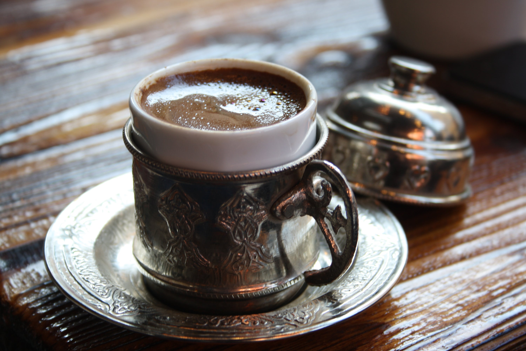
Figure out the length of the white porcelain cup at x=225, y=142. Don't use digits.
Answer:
fifty-nine millimetres
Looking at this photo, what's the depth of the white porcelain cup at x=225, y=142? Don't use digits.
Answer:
two hundred twenty-nine millimetres
